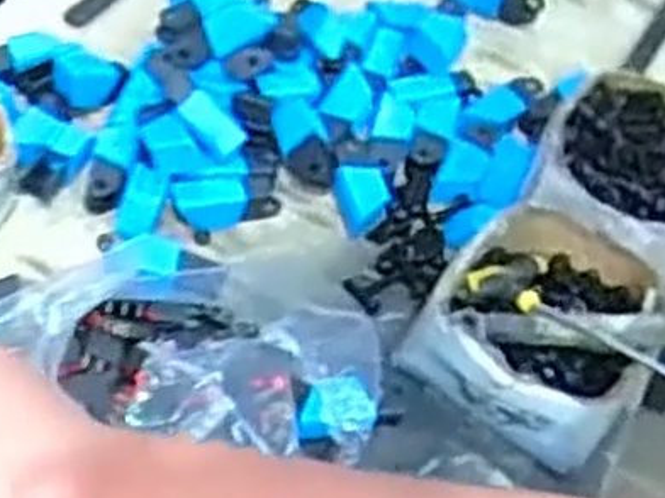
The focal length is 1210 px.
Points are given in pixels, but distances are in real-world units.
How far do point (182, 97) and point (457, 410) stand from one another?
321mm

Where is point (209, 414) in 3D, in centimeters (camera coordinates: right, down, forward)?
(-7.7, 10.4, 75.6)

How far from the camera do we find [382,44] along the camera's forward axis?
1.137 m

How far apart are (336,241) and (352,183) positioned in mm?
60

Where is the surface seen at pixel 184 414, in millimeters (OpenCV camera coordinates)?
(-91, 103, 742)

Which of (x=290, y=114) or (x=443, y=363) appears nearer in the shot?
(x=443, y=363)

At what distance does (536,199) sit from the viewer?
1018mm

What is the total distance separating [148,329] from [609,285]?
360 mm

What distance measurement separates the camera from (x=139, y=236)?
915 mm

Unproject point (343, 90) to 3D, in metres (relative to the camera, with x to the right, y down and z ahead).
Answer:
(0.007, -0.136, 1.064)

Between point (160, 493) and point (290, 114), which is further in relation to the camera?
point (290, 114)

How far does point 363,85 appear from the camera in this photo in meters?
1.062

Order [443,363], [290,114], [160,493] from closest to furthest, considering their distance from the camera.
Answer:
[160,493], [443,363], [290,114]

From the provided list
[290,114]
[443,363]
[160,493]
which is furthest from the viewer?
[290,114]

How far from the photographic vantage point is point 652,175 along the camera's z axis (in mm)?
1047

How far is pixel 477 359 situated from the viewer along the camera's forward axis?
83.7cm

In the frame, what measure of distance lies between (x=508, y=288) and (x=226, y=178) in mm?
226

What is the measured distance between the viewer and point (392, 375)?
2.882ft

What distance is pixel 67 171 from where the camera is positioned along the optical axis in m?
0.939

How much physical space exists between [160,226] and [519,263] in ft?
0.892

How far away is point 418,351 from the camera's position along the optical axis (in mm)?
875
